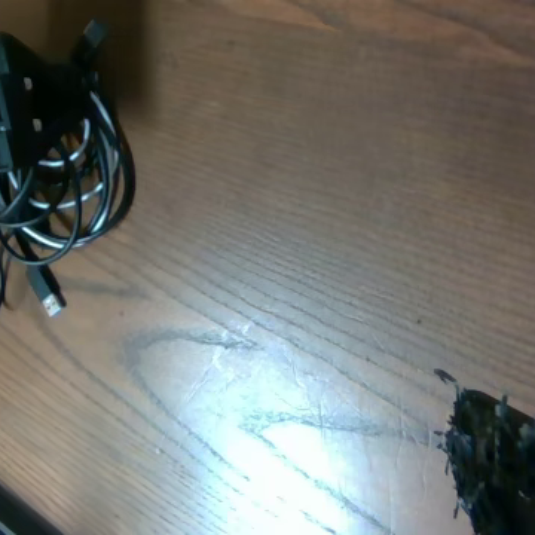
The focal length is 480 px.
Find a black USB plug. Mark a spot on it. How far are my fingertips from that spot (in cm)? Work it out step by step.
Where the fingertips would meet: at (198, 442), depth ≈ 9.5 cm
Black USB plug: at (43, 281), depth ≈ 33.9 cm
Forward = object depth - fingertip depth = 33.9 - 9.5 = 24.4 cm
Right of the fingertips ≈ -10.9 cm
Down from the fingertips ≈ -2.3 cm
Distance = √(forward² + right² + down²) = √(24.4² + (-10.9)² + (-2.3)²) = 26.8 cm
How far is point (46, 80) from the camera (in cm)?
26.6
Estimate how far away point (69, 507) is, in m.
0.35
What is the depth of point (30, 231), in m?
0.33
